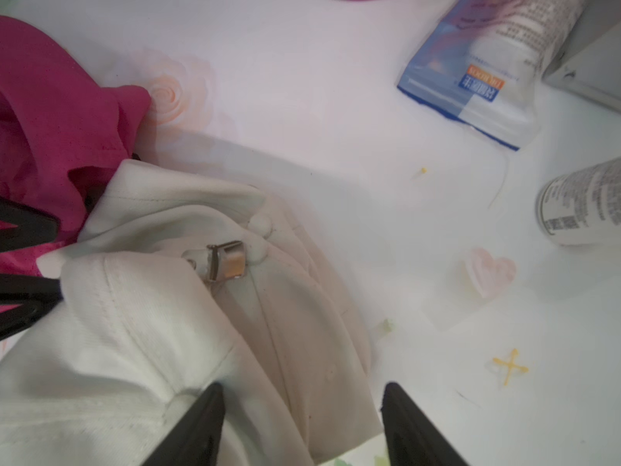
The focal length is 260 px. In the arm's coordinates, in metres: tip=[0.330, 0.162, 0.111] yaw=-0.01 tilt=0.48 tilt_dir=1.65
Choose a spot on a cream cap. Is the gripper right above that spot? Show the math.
Cream cap: pixel (138, 323)
Going straight down, the gripper lands at: (307, 355)
Offset right in the picture: about -0.055 m
Offset up in the picture: about 0.025 m
Picture right, in the arm's axes = (cos(yaw), sin(yaw)) = (cos(-0.01), sin(-0.01)) = (1.000, -0.010)
Picture up, in the arm's axes = (-sin(yaw), cos(yaw)) = (0.010, 1.000)
Move = offset right * picture right + offset up * picture up = -0.055 * (1.000, -0.010) + 0.025 * (0.010, 1.000) = (-0.055, 0.026) m
New position = tip + move = (0.330, 0.162) + (-0.055, 0.026) = (0.275, 0.188) m
Length of the move = sqrt((-0.055)^2 + 0.026^2) = 0.061 m
Lined up (within 0.02 m)? 0.061 >= 0.02, so no
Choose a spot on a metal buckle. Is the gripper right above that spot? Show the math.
Metal buckle: pixel (225, 260)
Going straight down, the gripper lands at: (307, 355)
Offset right in the picture: about -0.038 m
Offset up in the picture: about 0.044 m
Picture right, in the arm's axes = (cos(yaw), sin(yaw)) = (cos(-0.01), sin(-0.01)) = (1.000, -0.010)
Picture up, in the arm's axes = (-sin(yaw), cos(yaw)) = (0.010, 1.000)
Move = offset right * picture right + offset up * picture up = -0.038 * (1.000, -0.010) + 0.044 * (0.010, 1.000) = (-0.038, 0.044) m
New position = tip + move = (0.330, 0.162) + (-0.038, 0.044) = (0.292, 0.206) m
Length of the move = sqrt((-0.038)^2 + 0.044^2) = 0.058 m
Lined up (within 0.02 m)? 0.058 >= 0.02, so no
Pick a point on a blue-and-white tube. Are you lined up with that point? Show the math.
Blue-and-white tube: pixel (493, 80)
Going straight down, the gripper lands at: (307, 355)
Offset right in the picture: about 0.120 m
Offset up in the picture: about 0.154 m
Picture right, in the arm's axes = (cos(yaw), sin(yaw)) = (cos(-0.01), sin(-0.01)) = (1.000, -0.010)
Picture up, in the arm's axes = (-sin(yaw), cos(yaw)) = (0.010, 1.000)
Move = offset right * picture right + offset up * picture up = 0.120 * (1.000, -0.010) + 0.154 * (0.010, 1.000) = (0.122, 0.153) m
New position = tip + move = (0.330, 0.162) + (0.122, 0.153) = (0.452, 0.315) m
Length of the move = sqrt(0.122^2 + 0.153^2) = 0.196 m
Lined up (within 0.02 m)? 0.196 >= 0.02, so no
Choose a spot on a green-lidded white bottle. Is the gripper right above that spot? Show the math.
Green-lidded white bottle: pixel (602, 202)
Going straight down, the gripper lands at: (307, 355)
Offset right in the picture: about 0.164 m
Offset up in the picture: about 0.076 m
Picture right, in the arm's axes = (cos(yaw), sin(yaw)) = (cos(-0.01), sin(-0.01)) = (1.000, -0.010)
Picture up, in the arm's axes = (-sin(yaw), cos(yaw)) = (0.010, 1.000)
Move = offset right * picture right + offset up * picture up = 0.164 * (1.000, -0.010) + 0.076 * (0.010, 1.000) = (0.165, 0.074) m
New position = tip + move = (0.330, 0.162) + (0.165, 0.074) = (0.495, 0.236) m
Length of the move = sqrt(0.165^2 + 0.074^2) = 0.181 m
Lined up (within 0.02 m)? 0.181 >= 0.02, so no
